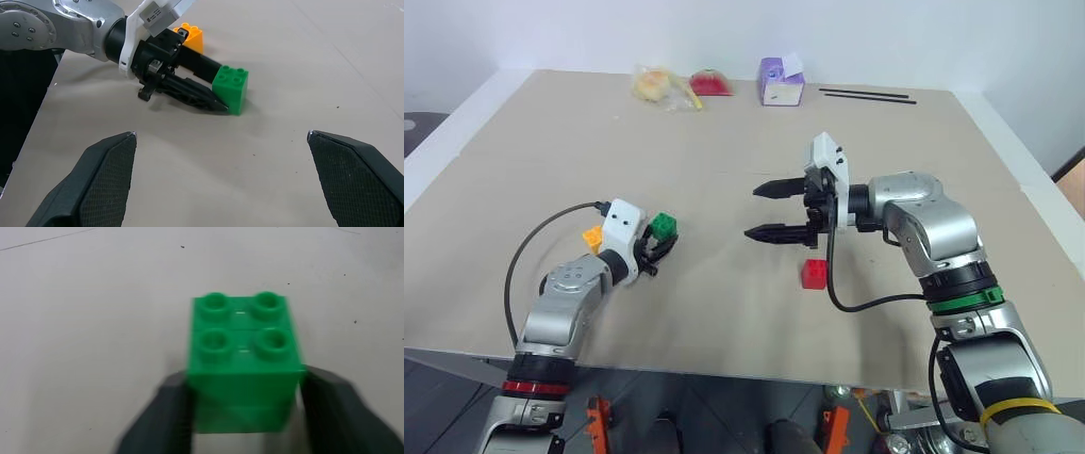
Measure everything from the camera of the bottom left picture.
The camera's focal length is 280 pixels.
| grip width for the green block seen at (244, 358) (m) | 0.03 |
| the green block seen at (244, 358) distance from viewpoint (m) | 0.08 |
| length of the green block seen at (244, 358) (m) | 0.05 |
